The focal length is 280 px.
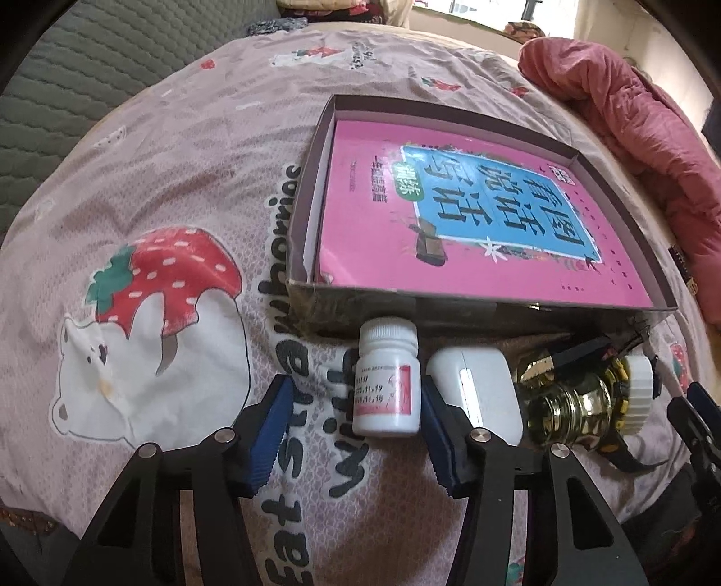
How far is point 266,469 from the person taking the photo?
0.075 meters

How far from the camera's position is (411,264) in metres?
0.145

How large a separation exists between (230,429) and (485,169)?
256 millimetres

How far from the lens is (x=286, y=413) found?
10.1 cm

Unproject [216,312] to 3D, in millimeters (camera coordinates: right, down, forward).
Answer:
(-66, 1, 122)

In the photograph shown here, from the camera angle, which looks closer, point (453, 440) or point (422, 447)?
point (453, 440)

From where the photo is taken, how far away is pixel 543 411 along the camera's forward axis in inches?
4.11

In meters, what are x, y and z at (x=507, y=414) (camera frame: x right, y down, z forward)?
(0.068, 0.047, 0.106)

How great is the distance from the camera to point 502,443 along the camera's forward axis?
0.224 ft

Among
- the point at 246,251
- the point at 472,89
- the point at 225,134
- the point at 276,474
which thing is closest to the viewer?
the point at 276,474

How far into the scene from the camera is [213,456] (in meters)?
0.064

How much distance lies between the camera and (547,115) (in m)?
0.342

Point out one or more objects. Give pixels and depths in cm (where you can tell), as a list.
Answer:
- white earbud case (478, 383): 11.2 cm
- white lid (640, 383)
- shallow cardboard box (311, 180): 14.8 cm
- pink book (451, 217): 16.7 cm
- strawberry-print quilt (158, 180): 16.7 cm
- white pill bottle (388, 379): 10.0 cm

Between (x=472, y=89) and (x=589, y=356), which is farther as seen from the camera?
(x=472, y=89)

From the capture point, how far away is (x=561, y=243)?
16.7cm

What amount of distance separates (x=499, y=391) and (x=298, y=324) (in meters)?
0.097

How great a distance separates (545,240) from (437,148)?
0.124m

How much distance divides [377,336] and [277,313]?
0.048 m
